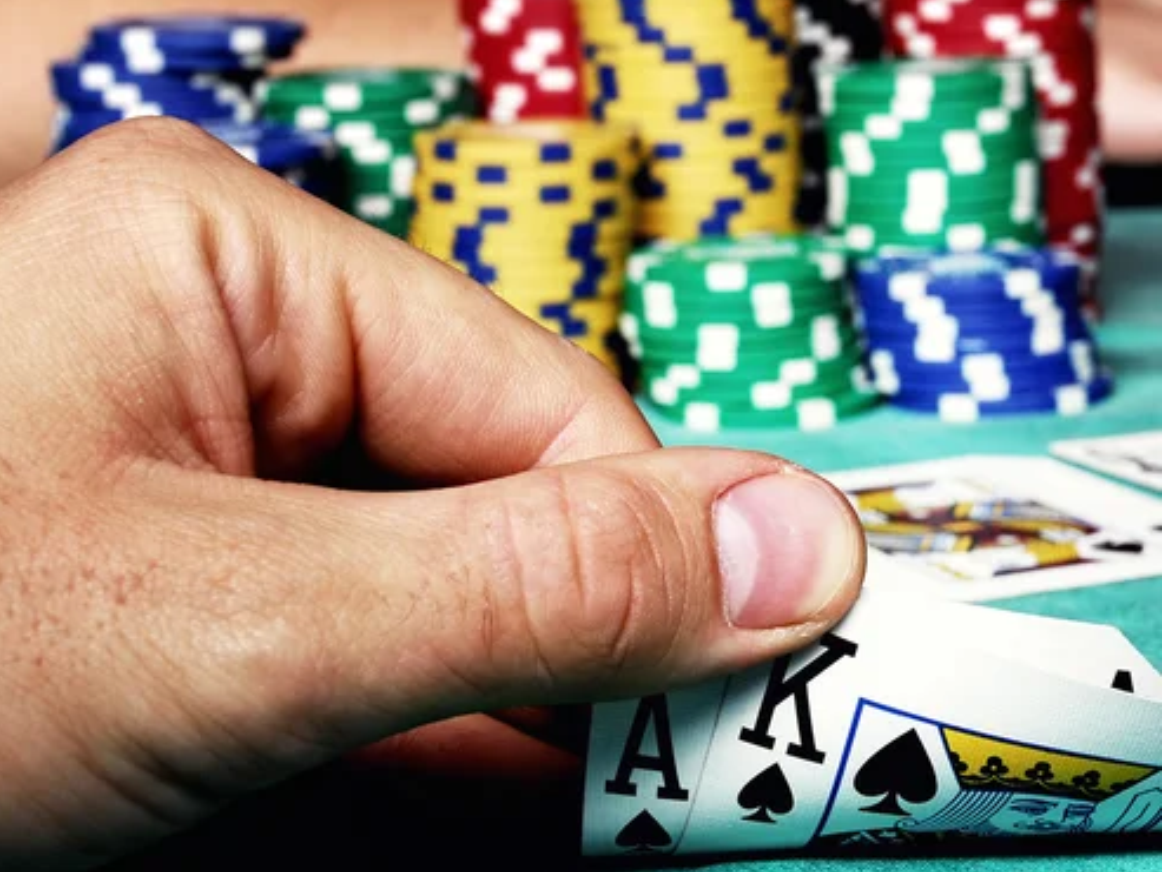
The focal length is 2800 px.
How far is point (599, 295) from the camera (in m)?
0.489
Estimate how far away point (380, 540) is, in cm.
28.3
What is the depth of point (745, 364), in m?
0.454
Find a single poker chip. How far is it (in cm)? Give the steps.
Position in the image: (969, 274)
Edges: (854, 276), (1080, 269)
Span in the image = √((1080 − 854)² + (276 − 269)²) = 226 px
True span ≈ 3.8 cm
Depth = focal length × true span / span in the image = 2800 × 3.8 / 226 = 47.1 cm
